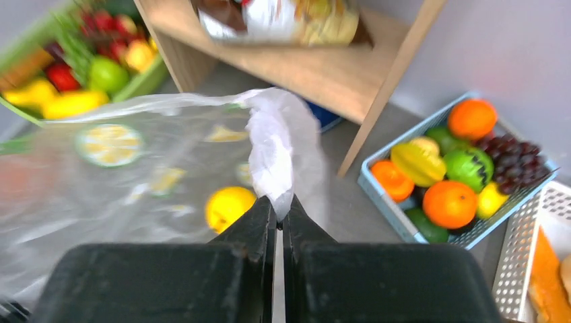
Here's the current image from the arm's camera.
Because of the yellow fruit near (421, 165), which side of the frame is the risky lane, right or left? Answer: right
In photo terms, if a rope tied to the yellow fruit near (421, 165) is pulled leftwards, does the yellow fruit near (421, 165) move away from the centre or toward the centre? Answer: toward the centre
